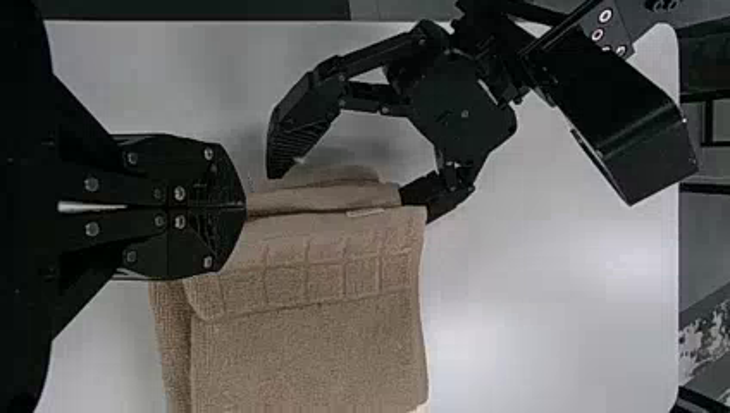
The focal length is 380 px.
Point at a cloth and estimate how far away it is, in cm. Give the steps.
Pixel: (290, 336)
Edge pixels: (150, 293), (417, 290)
Apparent span = sqrt((417 - 150)^2 + (293 - 290)^2) = 267 px
Real span: about 19.1 cm
Distance from the camera = focal length * real span / apparent span = 380 * 19.1 / 267 = 27.2 cm
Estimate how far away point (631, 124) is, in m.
0.138
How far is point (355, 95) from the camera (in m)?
0.217
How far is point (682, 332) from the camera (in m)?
2.372
